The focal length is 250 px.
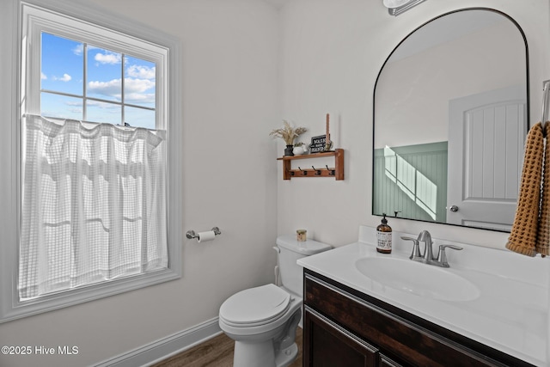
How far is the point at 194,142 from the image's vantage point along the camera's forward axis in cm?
181

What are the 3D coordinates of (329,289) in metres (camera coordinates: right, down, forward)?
(0.24, 0.47, 1.10)

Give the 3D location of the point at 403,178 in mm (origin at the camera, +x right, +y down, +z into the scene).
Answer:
(731, -29, 1405)

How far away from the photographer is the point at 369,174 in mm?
1563

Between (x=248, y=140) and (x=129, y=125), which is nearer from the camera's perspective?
(x=129, y=125)

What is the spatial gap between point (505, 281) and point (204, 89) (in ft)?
6.62

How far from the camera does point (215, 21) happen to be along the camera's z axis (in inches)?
74.7

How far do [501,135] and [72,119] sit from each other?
6.98 feet

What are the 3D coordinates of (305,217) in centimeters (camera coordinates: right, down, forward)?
(25, 27, 201)

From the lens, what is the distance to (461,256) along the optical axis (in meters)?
1.14

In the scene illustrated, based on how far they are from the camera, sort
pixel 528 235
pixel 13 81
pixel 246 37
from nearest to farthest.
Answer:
pixel 528 235 < pixel 13 81 < pixel 246 37

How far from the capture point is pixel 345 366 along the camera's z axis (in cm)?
103

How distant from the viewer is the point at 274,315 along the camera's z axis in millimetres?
1424

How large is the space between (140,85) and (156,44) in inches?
11.5

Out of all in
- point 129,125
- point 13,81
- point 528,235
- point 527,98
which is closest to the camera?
point 528,235

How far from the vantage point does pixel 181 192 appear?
1751 millimetres

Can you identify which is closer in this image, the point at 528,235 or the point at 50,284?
the point at 528,235

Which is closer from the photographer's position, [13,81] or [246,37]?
[13,81]

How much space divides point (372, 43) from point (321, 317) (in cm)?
160

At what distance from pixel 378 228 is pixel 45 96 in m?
1.99

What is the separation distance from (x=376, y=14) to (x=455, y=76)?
2.14ft

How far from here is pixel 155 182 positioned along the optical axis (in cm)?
165

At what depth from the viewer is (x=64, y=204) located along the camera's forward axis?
1.35 m
